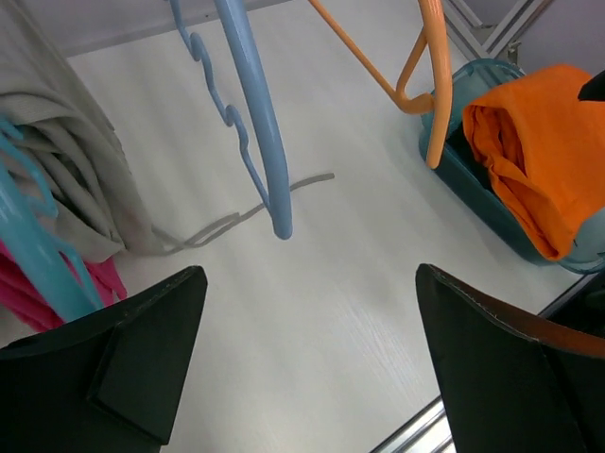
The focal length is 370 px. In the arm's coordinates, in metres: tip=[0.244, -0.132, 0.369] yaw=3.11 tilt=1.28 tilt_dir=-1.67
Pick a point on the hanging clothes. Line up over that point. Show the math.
Hanging clothes: pixel (93, 175)
Spot straight below the gripper: (257, 350)
Error right in the image ≈ -0.136 m
Error up in the image ≈ 0.096 m
Image right, in the arm's axes = (cos(yaw), sin(yaw)) = (cos(3.11), sin(3.11)) = (-1.000, 0.032)
Image up, in the arm's axes = (-sin(yaw), cos(yaw)) = (-0.032, -1.000)
Move = error right * image right + error up * image up = -0.136 * (-1.000, 0.032) + 0.096 * (-0.032, -1.000) = (0.133, -0.100) m
Goal = tip + move = (0.244, -0.132) + (0.133, -0.100) = (0.377, -0.232) m
Distance to move = sqrt(0.133^2 + (-0.100)^2) = 0.166 m
Lined up before moving (within 0.02 m)? 0.166 >= 0.02, so no
